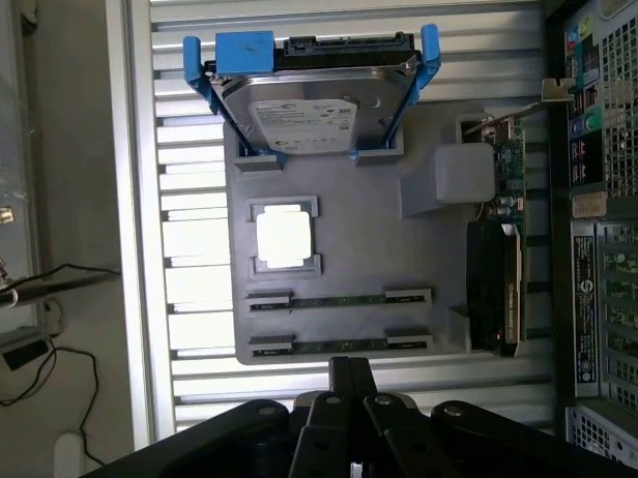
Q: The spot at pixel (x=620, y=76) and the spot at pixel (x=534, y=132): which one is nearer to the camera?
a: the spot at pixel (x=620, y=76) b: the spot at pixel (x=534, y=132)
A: a
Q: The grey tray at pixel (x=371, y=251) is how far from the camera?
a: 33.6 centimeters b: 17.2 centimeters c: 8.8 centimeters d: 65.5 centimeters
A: a
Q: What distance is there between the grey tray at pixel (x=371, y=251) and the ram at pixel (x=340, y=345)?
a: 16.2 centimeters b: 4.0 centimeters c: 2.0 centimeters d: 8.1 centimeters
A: d
